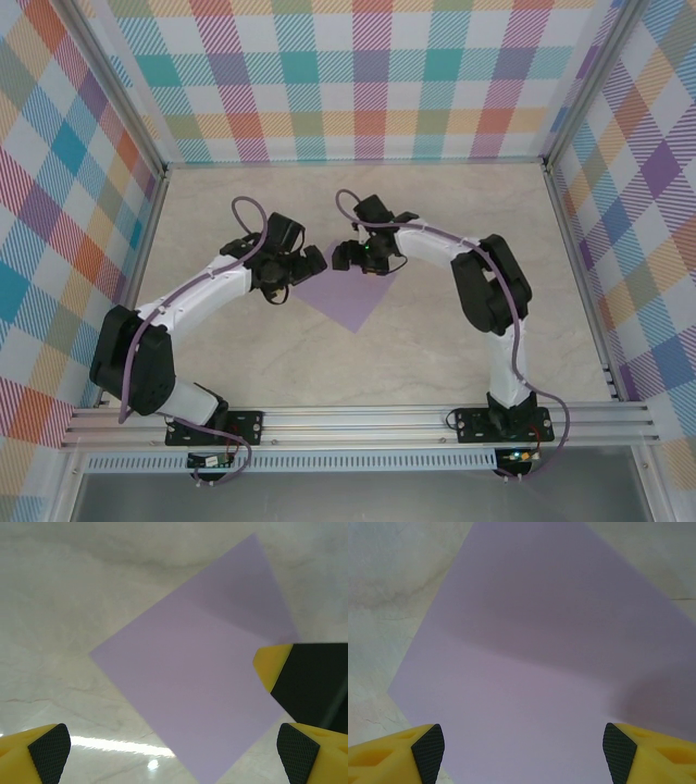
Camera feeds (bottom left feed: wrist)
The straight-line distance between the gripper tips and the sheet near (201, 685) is 12.4 cm.
